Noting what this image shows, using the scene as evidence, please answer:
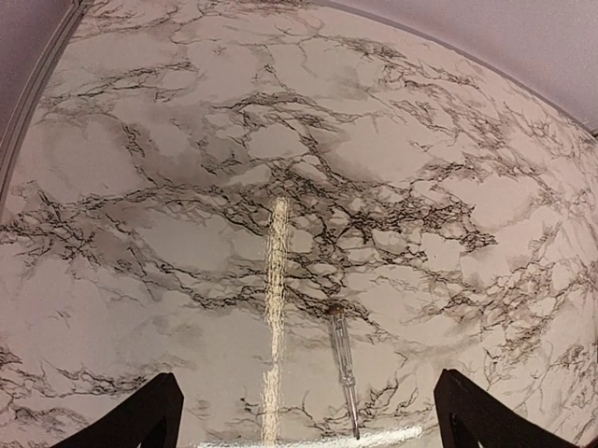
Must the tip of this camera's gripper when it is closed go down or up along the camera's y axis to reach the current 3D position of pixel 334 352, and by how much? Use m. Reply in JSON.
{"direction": "down", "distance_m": 0.054}

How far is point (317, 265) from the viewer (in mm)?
277

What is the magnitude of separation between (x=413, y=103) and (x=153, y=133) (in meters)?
0.30

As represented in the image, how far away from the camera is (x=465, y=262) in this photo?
1.067 feet

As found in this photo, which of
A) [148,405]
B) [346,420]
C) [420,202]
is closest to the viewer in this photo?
[148,405]

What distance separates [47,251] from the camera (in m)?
0.21

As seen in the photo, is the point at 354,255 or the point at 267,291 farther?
the point at 354,255

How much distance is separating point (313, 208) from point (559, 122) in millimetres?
607

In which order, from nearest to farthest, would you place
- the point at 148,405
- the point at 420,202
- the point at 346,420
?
the point at 148,405 < the point at 346,420 < the point at 420,202

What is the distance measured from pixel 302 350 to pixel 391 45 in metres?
0.40

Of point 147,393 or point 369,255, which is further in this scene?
point 369,255

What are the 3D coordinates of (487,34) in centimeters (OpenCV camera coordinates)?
(31.1, -33.5, 40.4)

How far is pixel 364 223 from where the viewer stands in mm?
300

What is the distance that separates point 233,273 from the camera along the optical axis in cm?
25.6

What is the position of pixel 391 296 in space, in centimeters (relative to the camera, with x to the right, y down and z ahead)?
(8.3, 6.3, 29.0)

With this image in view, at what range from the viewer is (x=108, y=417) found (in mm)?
61

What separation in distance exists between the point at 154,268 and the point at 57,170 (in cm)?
13.9

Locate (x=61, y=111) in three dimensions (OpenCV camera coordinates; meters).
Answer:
(-0.248, -0.121, 0.240)

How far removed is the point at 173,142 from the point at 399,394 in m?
0.32

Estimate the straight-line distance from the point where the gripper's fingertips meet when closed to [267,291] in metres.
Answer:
0.17

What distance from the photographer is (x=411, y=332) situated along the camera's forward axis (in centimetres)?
28.7

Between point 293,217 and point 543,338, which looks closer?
point 293,217

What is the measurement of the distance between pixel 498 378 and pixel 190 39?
54.0 centimetres

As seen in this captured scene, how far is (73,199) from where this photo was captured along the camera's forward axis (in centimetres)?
22.9

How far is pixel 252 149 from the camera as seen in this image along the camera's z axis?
0.937ft

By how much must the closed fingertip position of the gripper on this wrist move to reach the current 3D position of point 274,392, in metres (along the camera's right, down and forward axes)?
(-0.027, 0.083, 0.148)

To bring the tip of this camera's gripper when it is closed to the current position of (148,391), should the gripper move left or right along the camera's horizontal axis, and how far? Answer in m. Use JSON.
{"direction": "left", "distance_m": 0.047}
